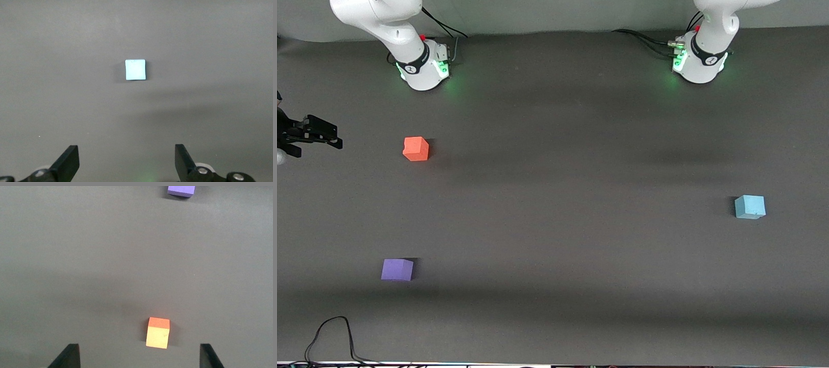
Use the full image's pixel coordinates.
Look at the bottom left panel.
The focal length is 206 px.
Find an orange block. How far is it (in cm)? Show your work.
Location: (158, 332)
Endpoints: (156, 347), (159, 318)
Size in pixels = √((159 - 156)² + (347 - 318)²) = 29 px
Real size ≈ 8.4 cm
Distance = focal length × real size / size in pixels = 206 × 8.4 / 29 = 59.7 cm
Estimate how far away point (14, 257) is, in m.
0.62
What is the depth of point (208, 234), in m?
0.56
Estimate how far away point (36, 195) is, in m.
0.57
